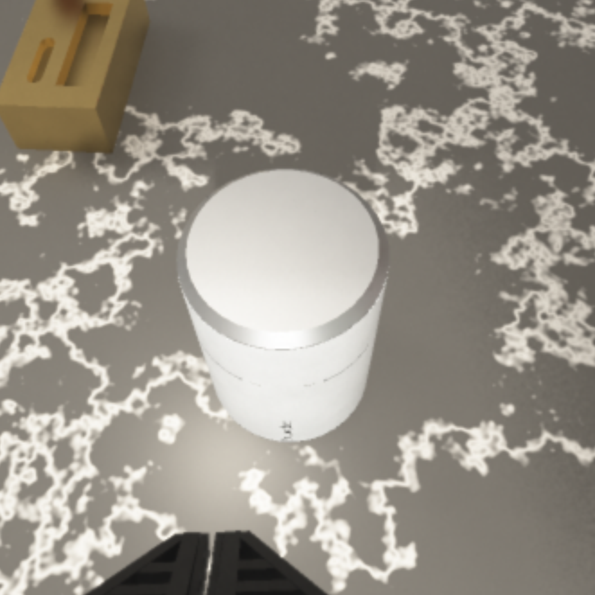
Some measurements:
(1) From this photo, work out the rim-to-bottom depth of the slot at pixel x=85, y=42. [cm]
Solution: 0.9 centimetres
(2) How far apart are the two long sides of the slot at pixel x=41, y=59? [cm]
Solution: 0.9 centimetres
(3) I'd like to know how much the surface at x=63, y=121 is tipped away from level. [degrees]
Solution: 90°
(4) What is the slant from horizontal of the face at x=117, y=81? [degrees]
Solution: 90°
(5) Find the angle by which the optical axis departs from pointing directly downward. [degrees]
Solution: 29°
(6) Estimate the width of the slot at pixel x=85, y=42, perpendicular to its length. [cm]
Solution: 1.8 centimetres
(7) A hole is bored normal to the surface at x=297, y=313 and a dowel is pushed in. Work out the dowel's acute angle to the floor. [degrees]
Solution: 90°
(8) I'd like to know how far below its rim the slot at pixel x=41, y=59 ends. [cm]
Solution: 0.6 centimetres
